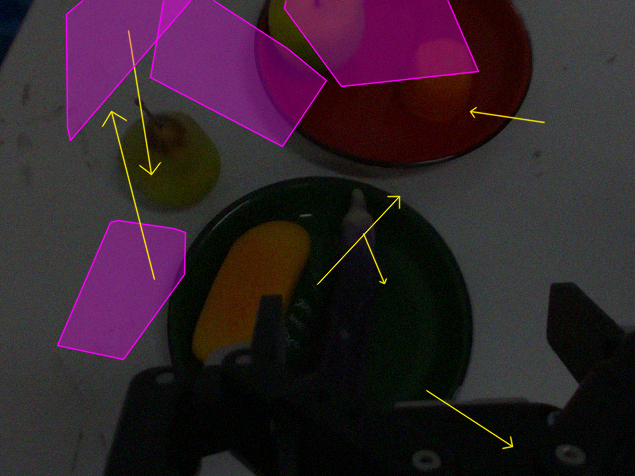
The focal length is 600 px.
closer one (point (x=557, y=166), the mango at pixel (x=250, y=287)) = mango at pixel (x=250, y=287)
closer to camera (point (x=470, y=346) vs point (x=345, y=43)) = point (x=470, y=346)
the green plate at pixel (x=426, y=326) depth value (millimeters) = 459
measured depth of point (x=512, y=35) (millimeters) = 536
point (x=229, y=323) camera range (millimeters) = 409
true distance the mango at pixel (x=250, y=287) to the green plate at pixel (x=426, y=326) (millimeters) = 140
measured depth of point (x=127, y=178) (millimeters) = 464
